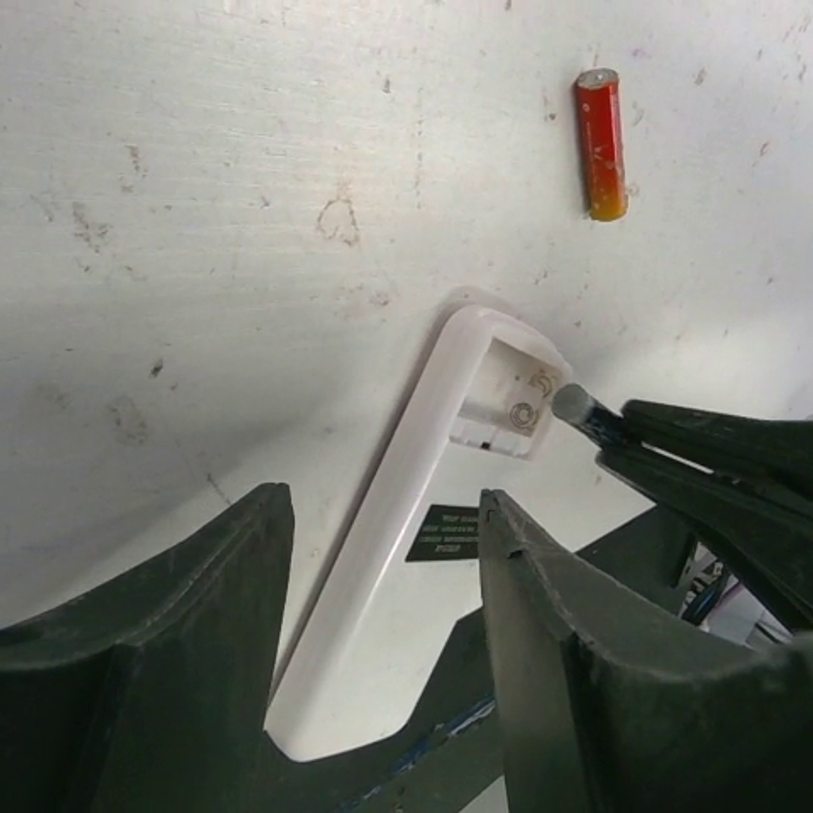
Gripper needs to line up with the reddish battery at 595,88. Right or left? right
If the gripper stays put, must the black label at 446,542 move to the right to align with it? No
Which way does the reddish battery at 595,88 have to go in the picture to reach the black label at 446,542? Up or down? down
